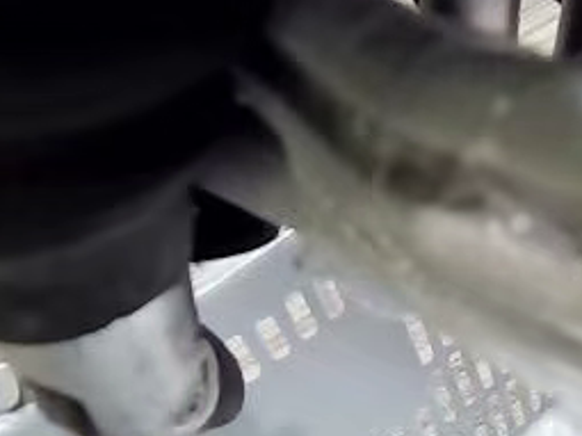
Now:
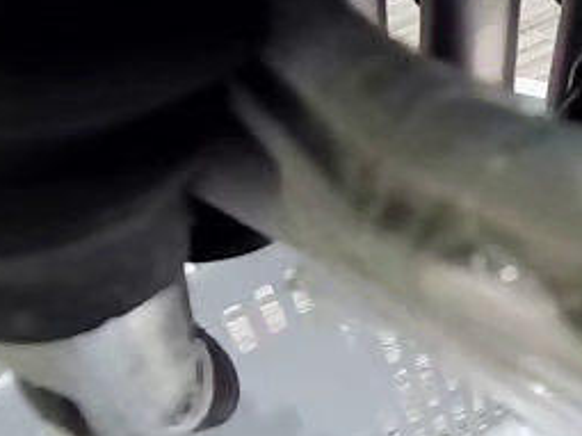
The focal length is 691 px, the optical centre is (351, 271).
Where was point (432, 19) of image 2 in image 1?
on the gripper
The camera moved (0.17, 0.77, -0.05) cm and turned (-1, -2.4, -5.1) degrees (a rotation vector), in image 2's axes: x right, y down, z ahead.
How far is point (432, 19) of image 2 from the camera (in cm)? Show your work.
In image 1: it moves with the camera, so can't triangulate
Depth ≈ 11.8 cm
